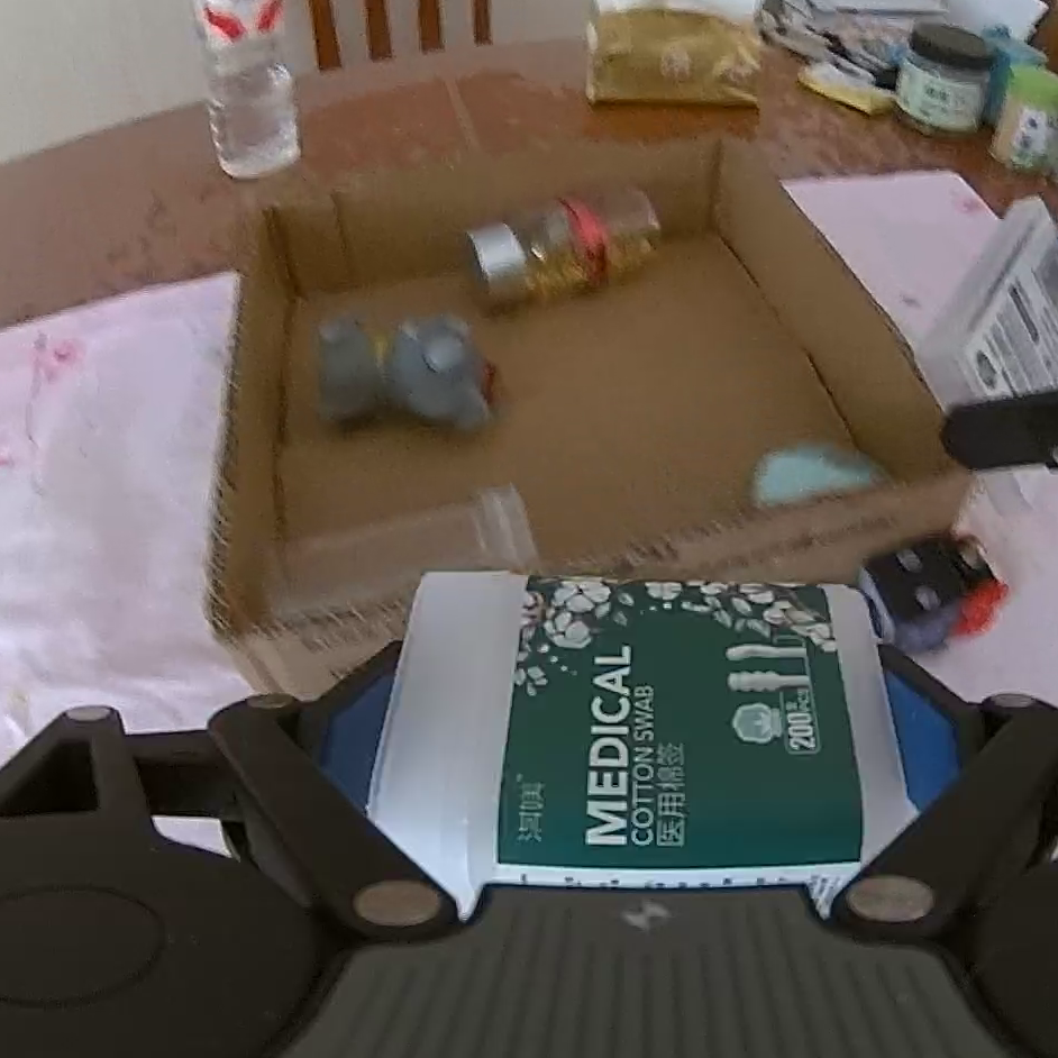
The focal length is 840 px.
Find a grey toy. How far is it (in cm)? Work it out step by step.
Location: (426, 370)
Edges: (318, 366), (494, 375)
Apparent size = √((494 - 318)² + (375 - 366)²) = 176 px
Physical size ≈ 7.1 cm
Depth = focal length · physical size / apparent size = 840 · 7.1 / 176 = 33.9 cm
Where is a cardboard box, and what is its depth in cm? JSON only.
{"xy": [644, 400], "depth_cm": 36.3}
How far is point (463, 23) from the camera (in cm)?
115.6
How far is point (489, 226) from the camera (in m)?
0.408
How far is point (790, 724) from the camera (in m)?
0.117
